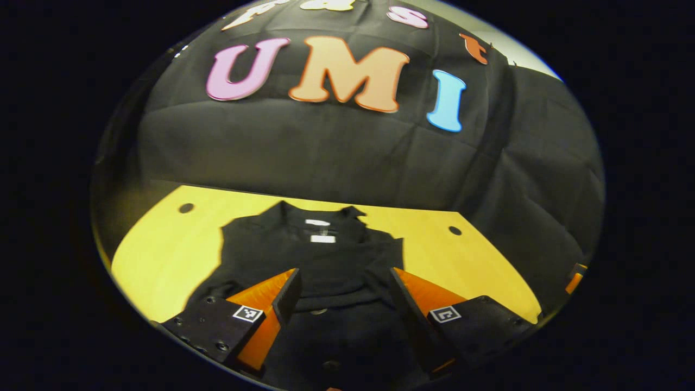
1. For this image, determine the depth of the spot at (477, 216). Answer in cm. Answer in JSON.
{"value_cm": 83.8}
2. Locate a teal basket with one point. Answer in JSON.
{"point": null}
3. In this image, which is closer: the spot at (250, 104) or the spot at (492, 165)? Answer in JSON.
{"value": "spot at (250, 104)"}
